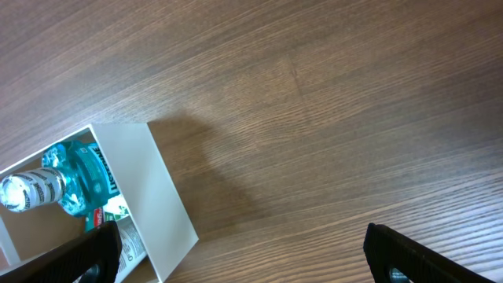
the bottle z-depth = 9 in.
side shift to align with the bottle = Left by 6 in.
